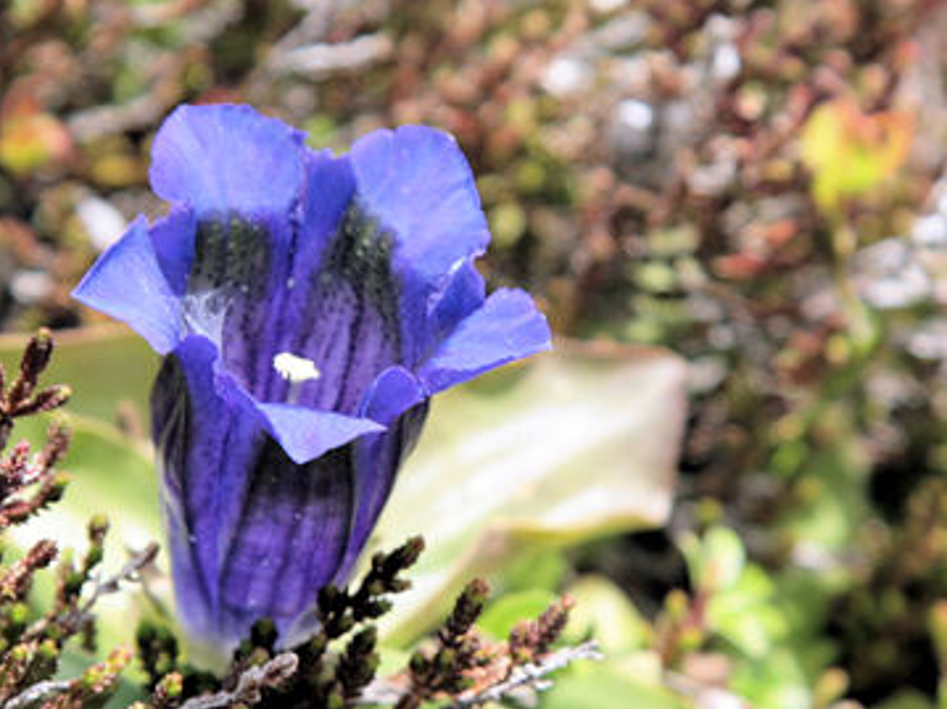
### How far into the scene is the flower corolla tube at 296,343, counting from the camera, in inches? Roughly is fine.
~8in

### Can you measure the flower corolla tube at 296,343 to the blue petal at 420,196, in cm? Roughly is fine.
~2cm

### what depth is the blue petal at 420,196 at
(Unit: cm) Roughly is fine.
~20cm

